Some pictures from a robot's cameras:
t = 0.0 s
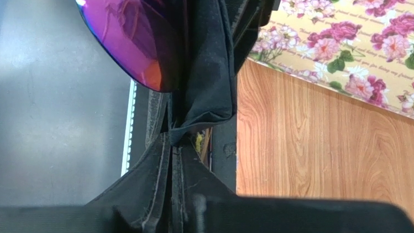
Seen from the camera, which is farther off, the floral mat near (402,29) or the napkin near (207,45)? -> The floral mat.
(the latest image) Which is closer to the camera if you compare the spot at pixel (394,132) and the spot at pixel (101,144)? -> The spot at pixel (394,132).
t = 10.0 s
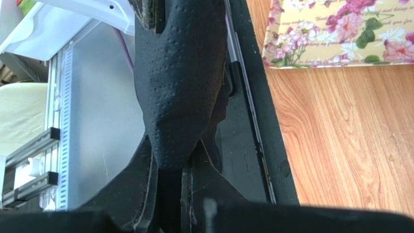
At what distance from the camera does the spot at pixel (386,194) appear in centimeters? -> 37.6 centimeters.
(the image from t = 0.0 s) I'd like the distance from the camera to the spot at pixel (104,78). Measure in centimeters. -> 57.1 centimeters.
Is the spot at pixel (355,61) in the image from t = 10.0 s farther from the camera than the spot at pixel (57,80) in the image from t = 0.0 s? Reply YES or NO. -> NO.
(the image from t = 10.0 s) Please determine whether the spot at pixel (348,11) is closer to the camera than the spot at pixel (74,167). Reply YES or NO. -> YES.
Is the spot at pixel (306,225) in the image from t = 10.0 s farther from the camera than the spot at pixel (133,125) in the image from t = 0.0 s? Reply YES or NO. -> NO.
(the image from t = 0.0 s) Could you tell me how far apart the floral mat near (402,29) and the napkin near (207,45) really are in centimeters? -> 43.3 centimeters.
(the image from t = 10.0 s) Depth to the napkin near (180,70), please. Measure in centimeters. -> 9.1 centimeters.
